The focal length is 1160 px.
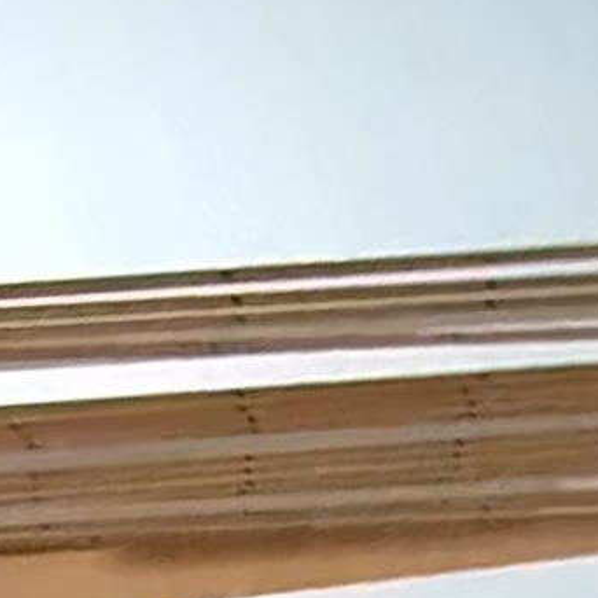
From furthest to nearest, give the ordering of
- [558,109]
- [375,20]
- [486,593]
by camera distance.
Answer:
1. [375,20]
2. [558,109]
3. [486,593]

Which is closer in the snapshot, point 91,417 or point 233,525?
point 91,417

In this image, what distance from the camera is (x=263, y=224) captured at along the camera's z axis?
35.14 inches

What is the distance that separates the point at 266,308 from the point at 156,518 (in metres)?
0.222

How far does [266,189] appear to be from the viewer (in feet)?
2.887

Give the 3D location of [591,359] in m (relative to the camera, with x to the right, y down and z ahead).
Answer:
(0.159, 0.032, 0.617)

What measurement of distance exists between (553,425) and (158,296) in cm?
26.6

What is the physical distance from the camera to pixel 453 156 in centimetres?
78.5

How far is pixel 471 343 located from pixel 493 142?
0.203m

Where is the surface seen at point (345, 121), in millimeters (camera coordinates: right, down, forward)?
(33, -123, 827)

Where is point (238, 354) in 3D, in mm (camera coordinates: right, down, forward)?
(-32, 30, 617)

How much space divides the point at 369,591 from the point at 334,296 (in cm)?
32.9

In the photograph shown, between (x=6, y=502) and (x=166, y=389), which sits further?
(x=6, y=502)

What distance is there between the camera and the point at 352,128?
82.7 cm

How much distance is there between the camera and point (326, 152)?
0.842 m

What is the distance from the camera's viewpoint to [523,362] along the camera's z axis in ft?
2.013

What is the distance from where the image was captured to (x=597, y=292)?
58.8 centimetres

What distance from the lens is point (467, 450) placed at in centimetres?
71.0

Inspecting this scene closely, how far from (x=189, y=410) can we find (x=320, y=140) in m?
0.257

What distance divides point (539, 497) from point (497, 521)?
3.3 centimetres

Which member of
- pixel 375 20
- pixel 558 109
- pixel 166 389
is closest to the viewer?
pixel 166 389

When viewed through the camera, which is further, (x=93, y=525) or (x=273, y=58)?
(x=273, y=58)

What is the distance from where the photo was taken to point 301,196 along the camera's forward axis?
0.867 metres
